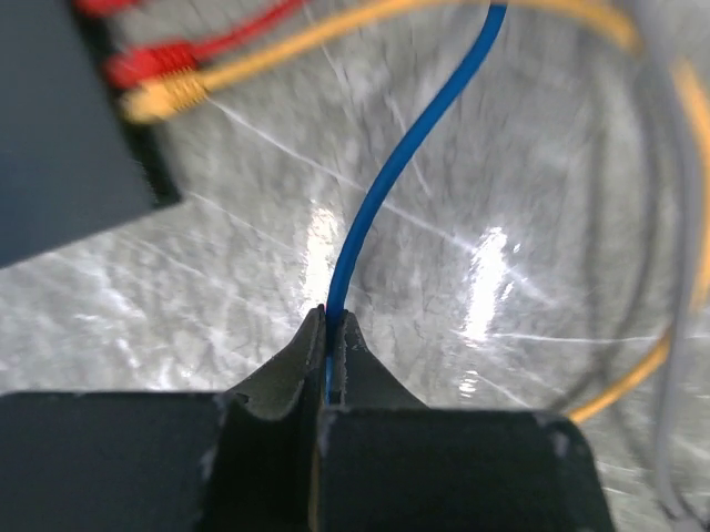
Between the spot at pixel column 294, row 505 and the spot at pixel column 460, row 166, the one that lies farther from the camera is the spot at pixel column 460, row 166.
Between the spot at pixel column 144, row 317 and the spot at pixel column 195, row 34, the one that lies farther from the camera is the spot at pixel column 144, row 317.
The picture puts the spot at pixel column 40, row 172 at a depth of 7.1 inches.
